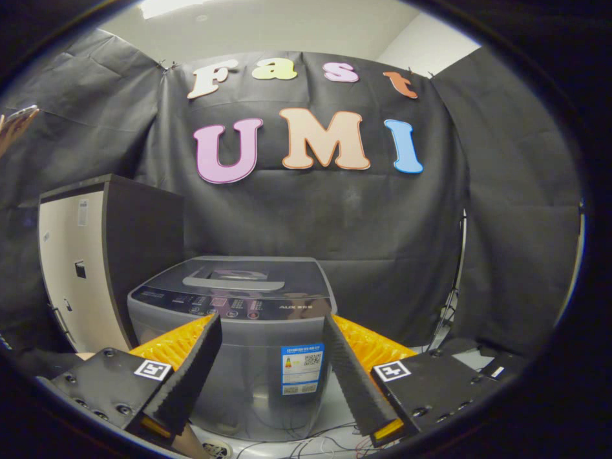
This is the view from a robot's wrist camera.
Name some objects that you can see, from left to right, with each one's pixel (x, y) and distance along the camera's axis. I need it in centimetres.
- colorful letter: [209, 168], 75.1 cm
- gray washing machine: [267, 380], 28.0 cm
- colorful letter: [342, 132], 68.9 cm
- colorful letter: [407, 161], 70.6 cm

